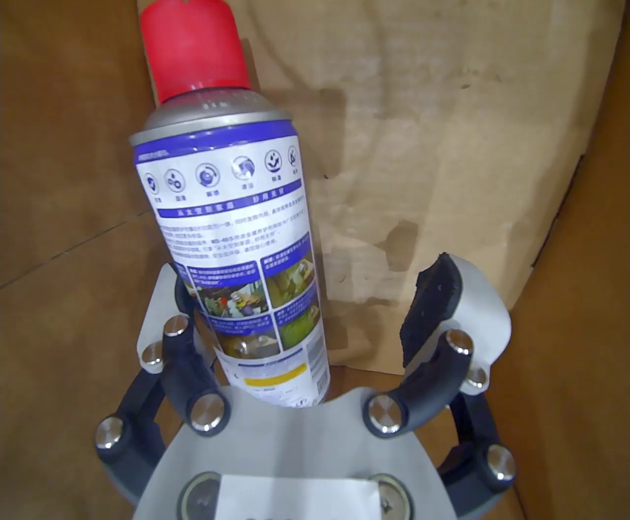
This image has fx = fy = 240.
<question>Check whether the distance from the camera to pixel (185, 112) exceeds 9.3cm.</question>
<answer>no</answer>
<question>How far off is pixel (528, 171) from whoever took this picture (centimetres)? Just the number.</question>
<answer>10.6</answer>
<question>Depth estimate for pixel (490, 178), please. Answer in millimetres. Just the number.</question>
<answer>110</answer>
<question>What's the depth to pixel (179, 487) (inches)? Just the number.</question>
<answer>1.8</answer>
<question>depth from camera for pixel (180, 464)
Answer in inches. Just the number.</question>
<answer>1.9</answer>
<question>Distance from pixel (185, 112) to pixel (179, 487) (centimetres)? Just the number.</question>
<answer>9.1</answer>
